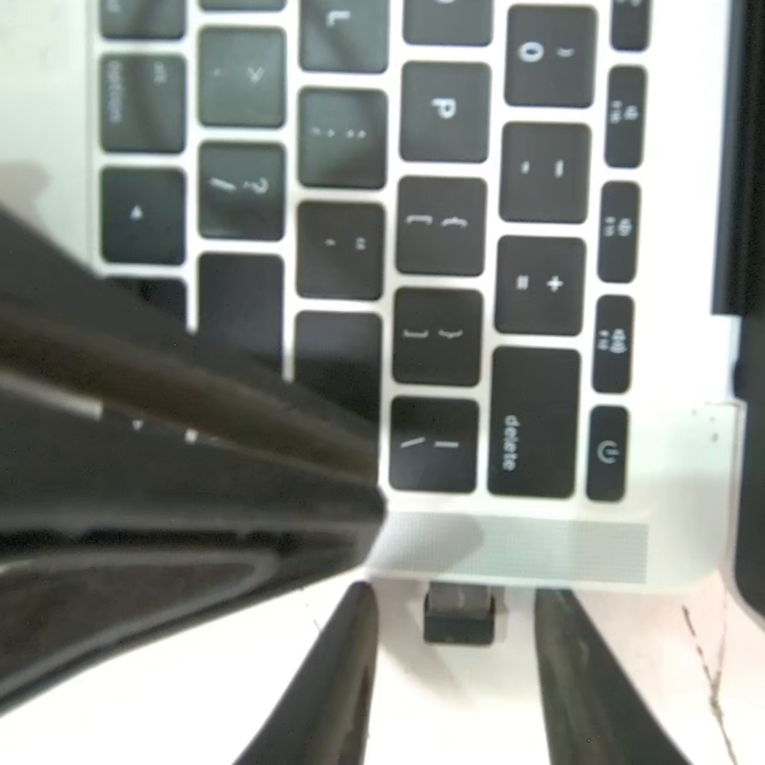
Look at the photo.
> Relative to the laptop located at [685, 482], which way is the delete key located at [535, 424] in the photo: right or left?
left
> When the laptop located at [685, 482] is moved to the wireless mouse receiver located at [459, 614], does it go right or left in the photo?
left
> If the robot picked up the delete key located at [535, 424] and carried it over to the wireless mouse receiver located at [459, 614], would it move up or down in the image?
down
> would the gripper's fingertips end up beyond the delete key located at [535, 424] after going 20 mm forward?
yes
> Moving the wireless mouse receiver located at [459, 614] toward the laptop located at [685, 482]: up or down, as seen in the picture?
up
